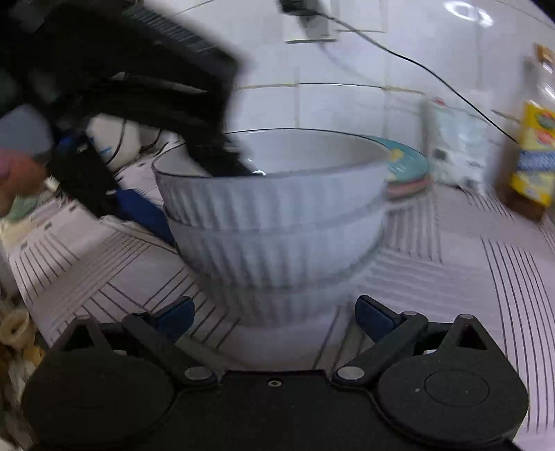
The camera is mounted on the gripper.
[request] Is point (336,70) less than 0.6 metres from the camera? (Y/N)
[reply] Y
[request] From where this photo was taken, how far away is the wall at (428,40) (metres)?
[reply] approx. 0.239 metres
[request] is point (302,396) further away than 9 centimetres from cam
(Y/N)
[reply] N
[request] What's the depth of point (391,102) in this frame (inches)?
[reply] approx. 12.9 inches
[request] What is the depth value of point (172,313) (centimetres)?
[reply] approx. 10.7 centimetres
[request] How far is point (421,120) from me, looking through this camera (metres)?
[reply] approx. 0.319 metres
